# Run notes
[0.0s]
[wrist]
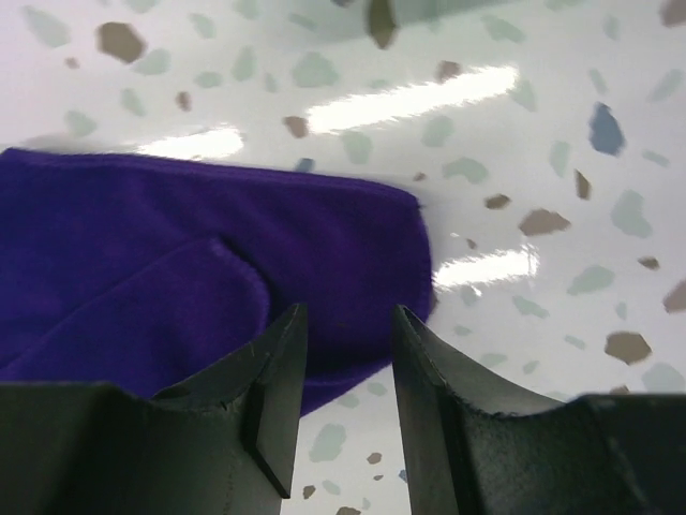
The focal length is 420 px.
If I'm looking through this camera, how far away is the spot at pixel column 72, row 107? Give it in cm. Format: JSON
{"value_cm": 19}
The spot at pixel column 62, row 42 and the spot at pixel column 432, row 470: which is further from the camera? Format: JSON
{"value": "spot at pixel column 62, row 42"}
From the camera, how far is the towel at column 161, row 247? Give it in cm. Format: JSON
{"value_cm": 20}
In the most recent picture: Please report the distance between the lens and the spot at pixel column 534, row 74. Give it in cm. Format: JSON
{"value_cm": 17}
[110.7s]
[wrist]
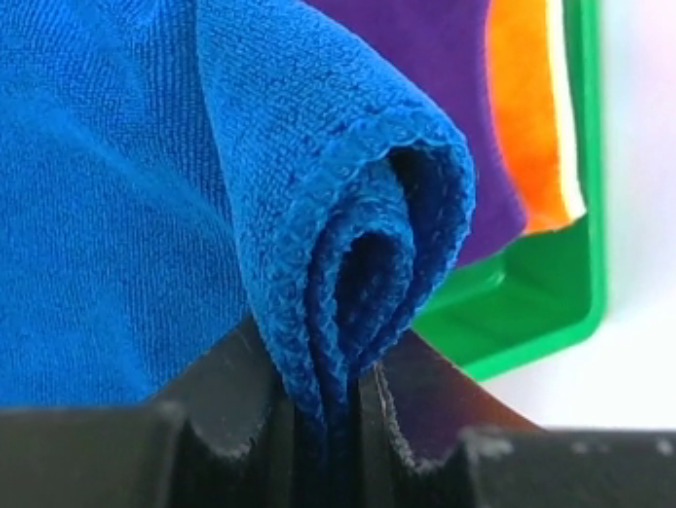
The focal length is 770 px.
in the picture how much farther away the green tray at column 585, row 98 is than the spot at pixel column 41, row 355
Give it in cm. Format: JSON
{"value_cm": 17}
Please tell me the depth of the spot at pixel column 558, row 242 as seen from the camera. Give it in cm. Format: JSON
{"value_cm": 38}
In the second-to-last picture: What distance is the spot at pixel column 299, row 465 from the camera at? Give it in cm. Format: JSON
{"value_cm": 23}
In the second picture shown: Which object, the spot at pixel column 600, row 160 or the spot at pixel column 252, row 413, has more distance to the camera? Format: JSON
{"value": "spot at pixel column 600, row 160"}
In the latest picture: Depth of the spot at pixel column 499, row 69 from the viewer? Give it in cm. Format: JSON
{"value_cm": 34}
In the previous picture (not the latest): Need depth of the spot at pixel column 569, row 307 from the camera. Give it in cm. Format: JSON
{"value_cm": 19}
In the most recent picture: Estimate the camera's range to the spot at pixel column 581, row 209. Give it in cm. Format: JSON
{"value_cm": 36}
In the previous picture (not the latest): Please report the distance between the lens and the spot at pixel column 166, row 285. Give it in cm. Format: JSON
{"value_cm": 21}
